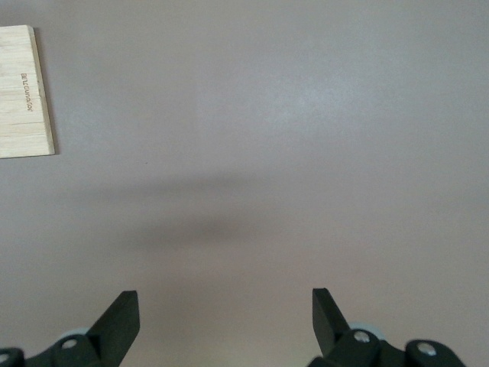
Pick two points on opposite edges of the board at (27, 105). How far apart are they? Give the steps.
True span ≈ 23.7 cm
Edges: (27, 25), (27, 156)
Apparent span = 156 - 25 = 131 px
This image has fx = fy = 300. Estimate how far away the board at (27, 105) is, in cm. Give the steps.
Depth = focal length · true span / apparent span = 300 · 23.7 / 131 = 54.3 cm
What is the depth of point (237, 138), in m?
0.568
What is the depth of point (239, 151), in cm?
57.2
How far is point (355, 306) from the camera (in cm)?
61.8
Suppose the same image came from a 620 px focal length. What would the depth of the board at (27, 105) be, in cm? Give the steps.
Depth = focal length · true span / apparent span = 620 · 23.7 / 131 = 112.2 cm
